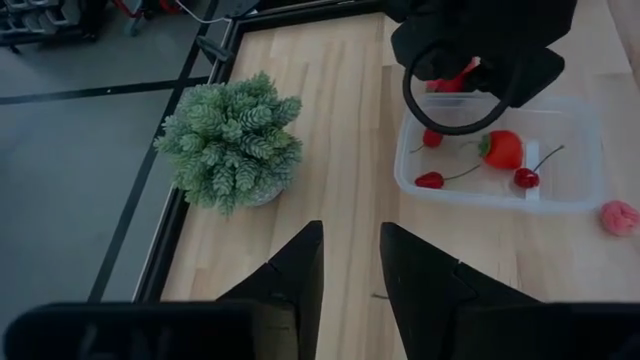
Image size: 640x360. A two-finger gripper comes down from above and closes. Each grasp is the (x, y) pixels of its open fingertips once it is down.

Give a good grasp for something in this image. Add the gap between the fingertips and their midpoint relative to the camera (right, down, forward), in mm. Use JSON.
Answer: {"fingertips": [[428, 201], [429, 163]], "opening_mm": 47, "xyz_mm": [119, -2, 360]}

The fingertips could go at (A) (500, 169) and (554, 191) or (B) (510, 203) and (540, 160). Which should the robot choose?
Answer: B

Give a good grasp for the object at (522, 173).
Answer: [[517, 195], [533, 167]]

